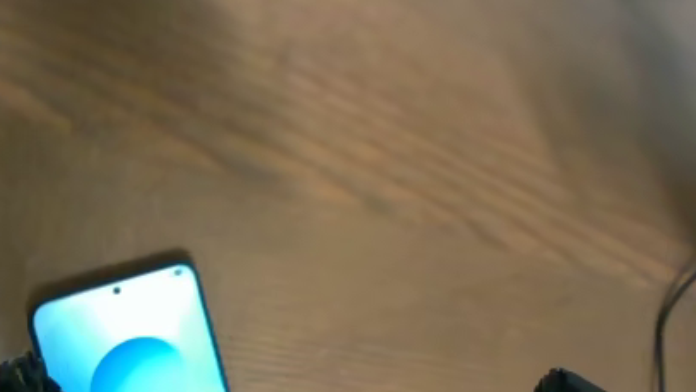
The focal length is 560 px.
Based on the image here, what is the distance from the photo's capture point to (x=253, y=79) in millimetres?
297

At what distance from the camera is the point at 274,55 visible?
0.307m

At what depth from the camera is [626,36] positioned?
1.622 feet

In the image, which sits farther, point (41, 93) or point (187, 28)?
point (187, 28)

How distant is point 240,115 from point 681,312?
40.1 cm

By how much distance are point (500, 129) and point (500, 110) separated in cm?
1.4

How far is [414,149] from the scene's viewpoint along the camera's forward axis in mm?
350

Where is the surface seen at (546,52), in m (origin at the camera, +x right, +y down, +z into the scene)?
(0.147, -0.108, 0.434)

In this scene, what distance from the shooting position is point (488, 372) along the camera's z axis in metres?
0.356

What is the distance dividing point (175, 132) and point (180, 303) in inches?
3.31

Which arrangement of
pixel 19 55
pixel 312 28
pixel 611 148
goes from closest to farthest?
pixel 19 55 → pixel 312 28 → pixel 611 148

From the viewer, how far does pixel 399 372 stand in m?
0.320

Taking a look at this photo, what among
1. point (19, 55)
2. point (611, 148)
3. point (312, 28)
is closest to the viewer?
point (19, 55)

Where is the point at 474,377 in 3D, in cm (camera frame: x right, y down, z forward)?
(7.7, 11.2, 34.9)

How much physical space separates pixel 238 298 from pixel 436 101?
183 mm

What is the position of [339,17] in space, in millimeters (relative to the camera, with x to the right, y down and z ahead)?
(-6, -106, 335)

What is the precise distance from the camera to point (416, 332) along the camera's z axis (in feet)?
1.083

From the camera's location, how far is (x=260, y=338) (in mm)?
278

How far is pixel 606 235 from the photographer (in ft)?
1.441

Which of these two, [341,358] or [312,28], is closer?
[341,358]

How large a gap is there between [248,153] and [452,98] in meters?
0.152

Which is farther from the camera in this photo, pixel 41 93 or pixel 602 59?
pixel 602 59
